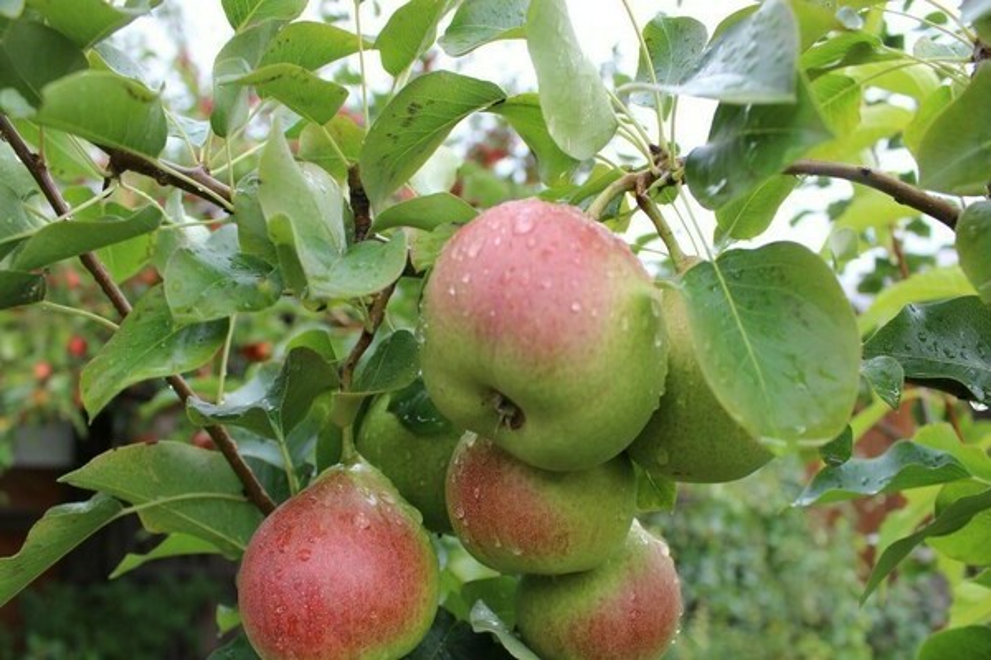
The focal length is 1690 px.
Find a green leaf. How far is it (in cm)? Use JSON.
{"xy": [777, 340], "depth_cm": 46.4}
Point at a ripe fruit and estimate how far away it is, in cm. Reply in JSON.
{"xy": [544, 335], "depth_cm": 46.7}
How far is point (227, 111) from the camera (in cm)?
58.4
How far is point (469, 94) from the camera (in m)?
0.540
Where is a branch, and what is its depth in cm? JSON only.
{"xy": [882, 185], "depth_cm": 53.0}
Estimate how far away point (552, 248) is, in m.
0.474
